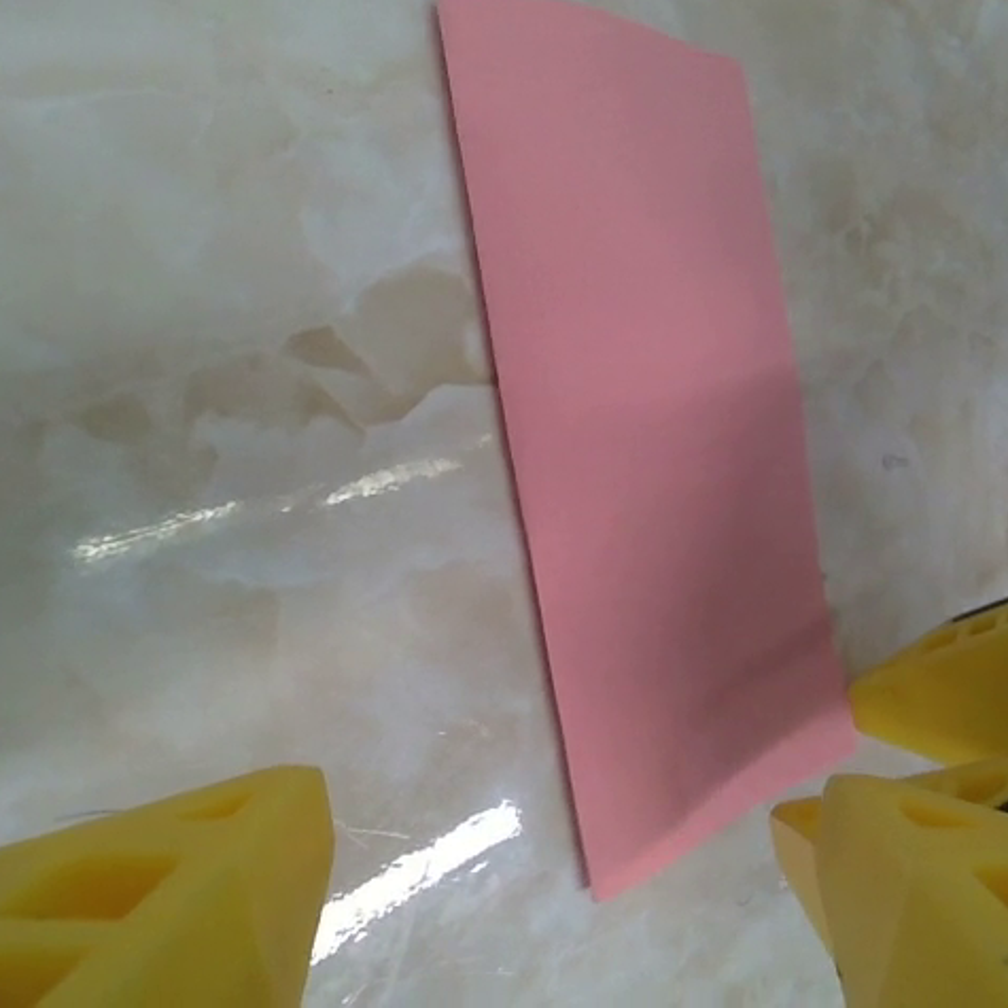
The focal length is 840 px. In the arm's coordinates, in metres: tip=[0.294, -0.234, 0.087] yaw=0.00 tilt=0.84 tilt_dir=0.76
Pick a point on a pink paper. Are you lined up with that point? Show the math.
Pink paper: at (610, 153)
Spot straight below the gripper: (323, 721)
Error right in the image ≈ 0.062 m
Error up in the image ≈ 0.125 m
Image right, in the arm's axes = (cos(yaw), sin(yaw)) = (cos(0.00), sin(0.00)) = (1.000, 0.000)
Image up, in the arm's axes = (-sin(yaw), cos(yaw)) = (0.000, 1.000)
Move = error right × image right + error up × image up = 0.062 × (1.000, 0.000) + 0.125 × (0.000, 1.000) = (0.062, 0.125) m
Target = tip + move = (0.294, -0.234) + (0.062, 0.125) = (0.356, -0.109) m
Length of the move = √(0.062² + 0.125²) = 0.140 m
Lined up (within 0.02 m)? 0.140 ≥ 0.02, so no
